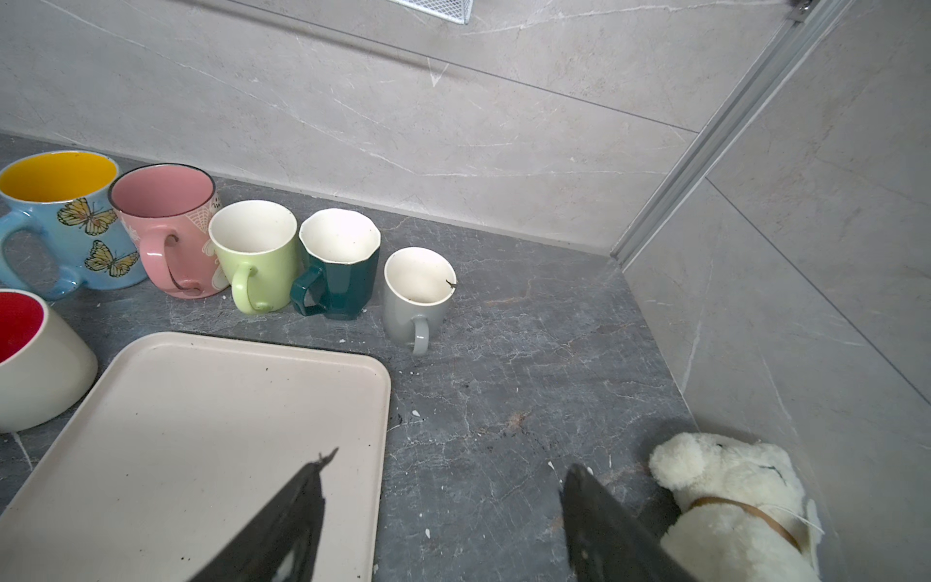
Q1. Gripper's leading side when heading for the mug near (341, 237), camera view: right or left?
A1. left

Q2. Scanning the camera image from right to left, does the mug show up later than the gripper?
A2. yes

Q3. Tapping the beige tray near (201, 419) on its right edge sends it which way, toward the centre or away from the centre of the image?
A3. away from the centre

